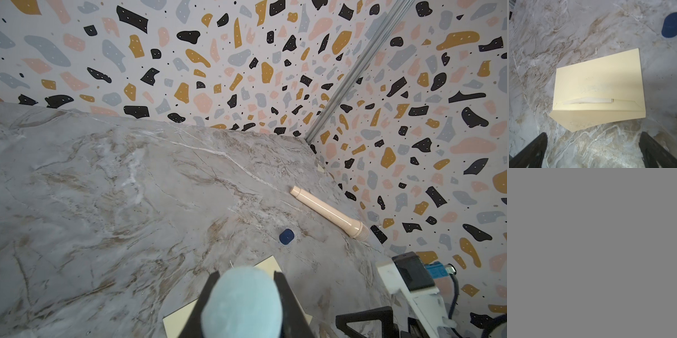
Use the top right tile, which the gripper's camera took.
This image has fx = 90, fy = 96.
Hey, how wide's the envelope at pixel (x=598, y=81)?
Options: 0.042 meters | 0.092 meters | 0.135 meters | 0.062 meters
0.135 meters
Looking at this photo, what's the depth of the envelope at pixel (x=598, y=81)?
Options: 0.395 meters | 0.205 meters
0.205 meters
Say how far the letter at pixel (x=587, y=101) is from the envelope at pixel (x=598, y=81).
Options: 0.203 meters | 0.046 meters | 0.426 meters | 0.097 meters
0.046 meters
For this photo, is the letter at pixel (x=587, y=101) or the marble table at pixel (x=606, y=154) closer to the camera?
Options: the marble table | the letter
the marble table
